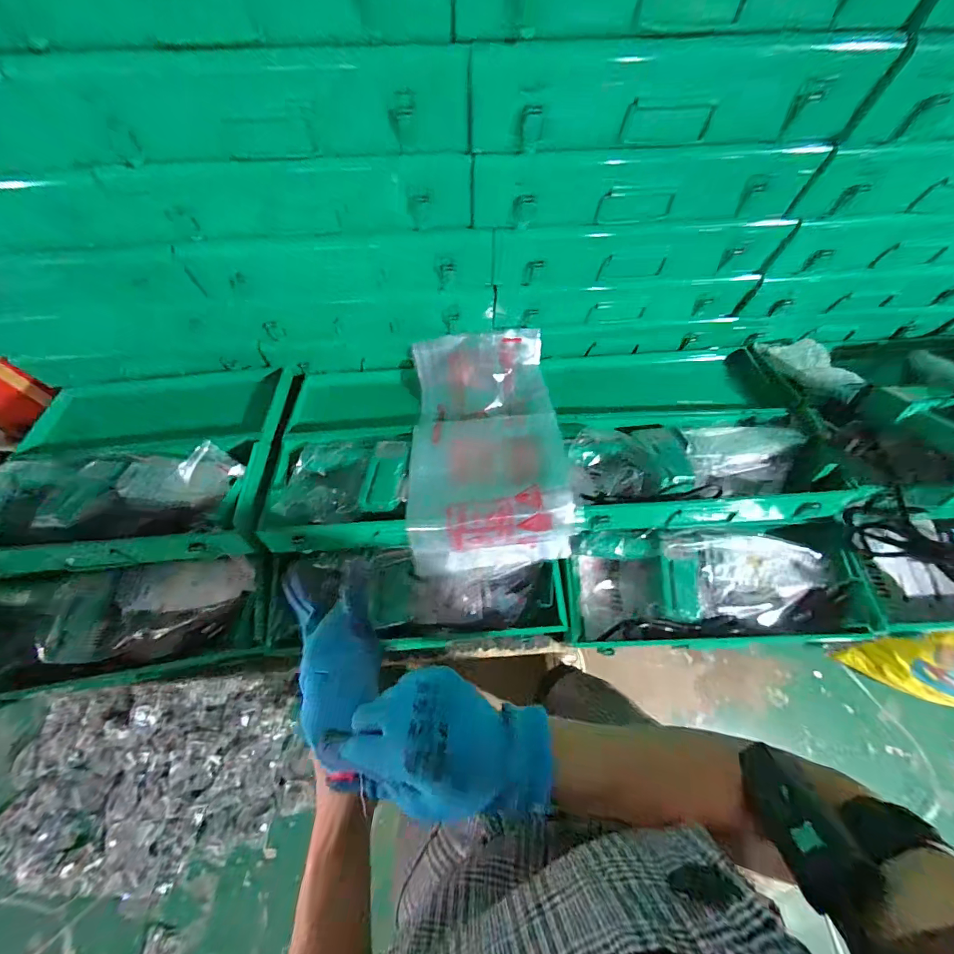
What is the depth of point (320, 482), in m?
0.535
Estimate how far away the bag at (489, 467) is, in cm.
57.7
